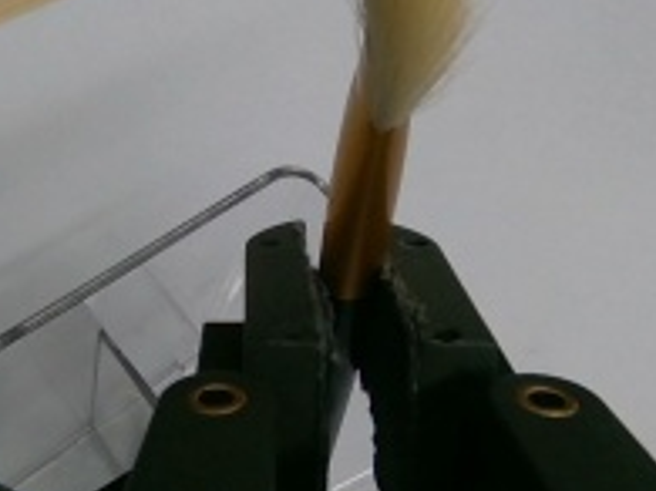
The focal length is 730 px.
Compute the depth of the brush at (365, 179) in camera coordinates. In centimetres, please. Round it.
Its depth is about 9 cm.
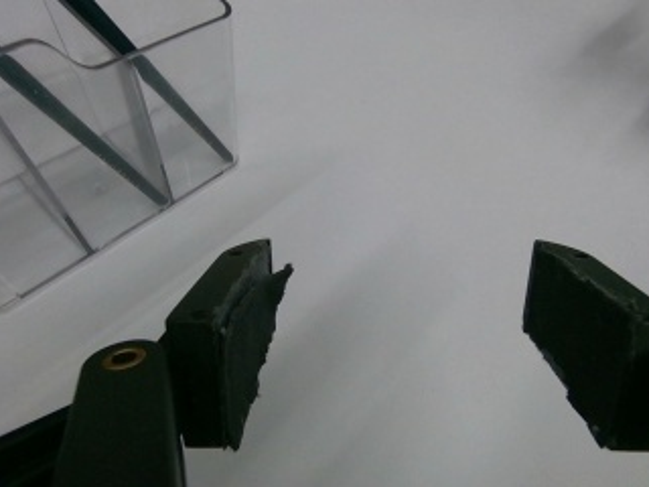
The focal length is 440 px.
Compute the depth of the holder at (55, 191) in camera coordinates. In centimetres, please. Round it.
Its depth is about 16 cm.
